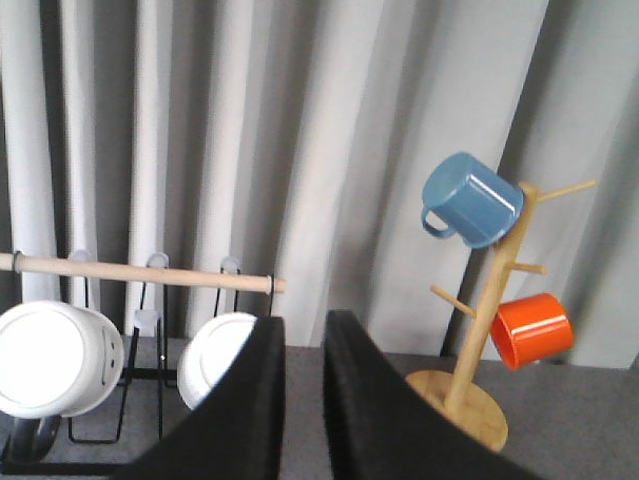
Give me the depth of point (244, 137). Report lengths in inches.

About 21.6 in.

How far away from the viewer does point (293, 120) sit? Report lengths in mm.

I'd say 585 mm.

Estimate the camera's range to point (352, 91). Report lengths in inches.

Looks like 21.0 in.

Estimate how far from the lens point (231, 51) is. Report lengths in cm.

The depth is 50.9 cm.

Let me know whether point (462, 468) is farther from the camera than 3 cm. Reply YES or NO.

YES.

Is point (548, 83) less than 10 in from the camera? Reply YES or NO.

NO.

